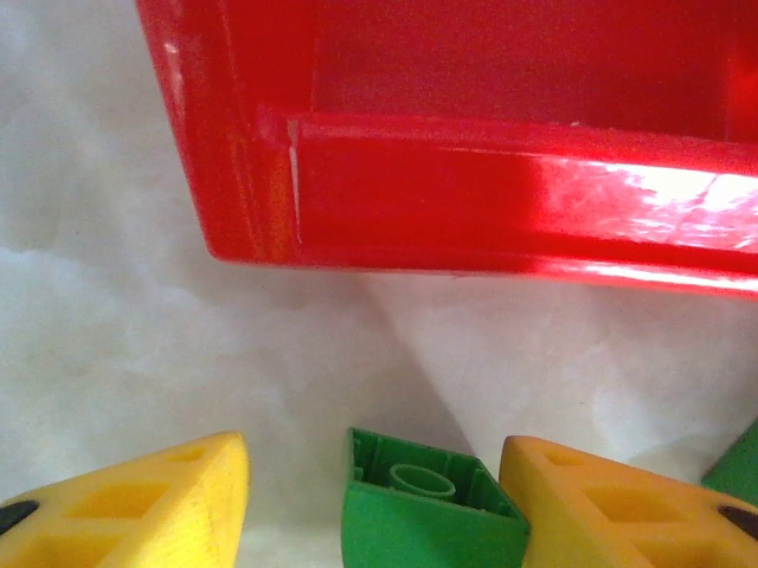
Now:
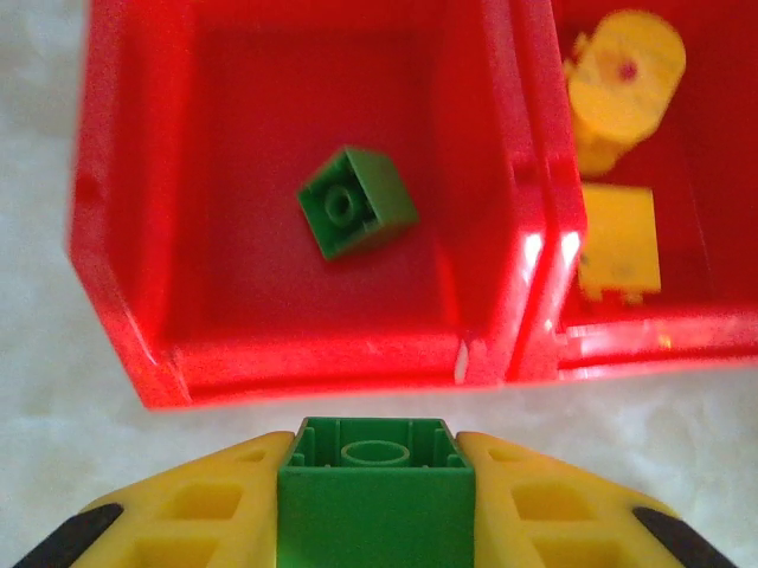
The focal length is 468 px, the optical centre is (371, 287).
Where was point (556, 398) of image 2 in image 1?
out of view
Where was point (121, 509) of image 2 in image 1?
on the gripper
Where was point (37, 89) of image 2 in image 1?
out of view
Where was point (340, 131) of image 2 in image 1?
out of view
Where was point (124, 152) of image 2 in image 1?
out of view
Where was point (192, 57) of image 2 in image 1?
out of view
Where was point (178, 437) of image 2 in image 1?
[263, 315]
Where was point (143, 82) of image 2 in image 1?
out of view
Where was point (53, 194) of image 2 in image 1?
out of view
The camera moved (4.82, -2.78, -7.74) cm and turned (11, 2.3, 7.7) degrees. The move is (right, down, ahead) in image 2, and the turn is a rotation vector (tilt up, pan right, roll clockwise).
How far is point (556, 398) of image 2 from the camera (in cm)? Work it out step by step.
Match in image 1: out of view, so can't triangulate
Depth by eye ≈ 19.1 cm
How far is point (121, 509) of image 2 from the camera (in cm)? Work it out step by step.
Match in image 1: it moves with the camera, so can't triangulate
Depth by eye ≈ 6.2 cm
